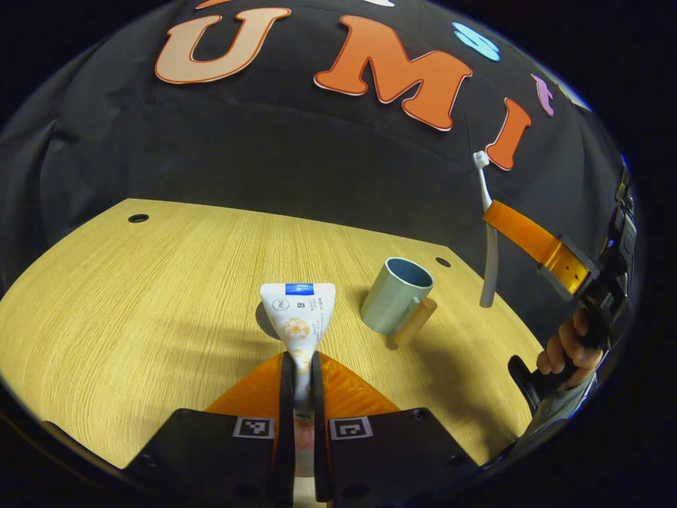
- Is distance camera to the spot at 328,192 smaller than 10 inches?
A) No B) Yes
- A) No
- From where this photo was taken, how far away is the spot at 194,102?
A) 30.1 inches B) 14.9 inches
- B) 14.9 inches
- From the camera, how far is the spot at 242,171?
A) 41.6 inches B) 21.7 inches
- B) 21.7 inches
- Identify whichever of the spot at 170,162 and the spot at 380,307 lies farther from the camera.
A) the spot at 170,162 B) the spot at 380,307
- A) the spot at 170,162
- Estimate the distance between the camera and the spot at 272,210.
A) 46.4 inches B) 83.2 inches C) 25.9 inches
- C) 25.9 inches
- Could you estimate how far the spot at 356,129 is from the camera?
A) 5.8 inches B) 11.1 inches C) 21.4 inches D) 41.1 inches
- C) 21.4 inches
- In the actual world, the spot at 170,162 is how far from the spot at 194,102?
A) 8.4 inches B) 13.5 inches
- A) 8.4 inches
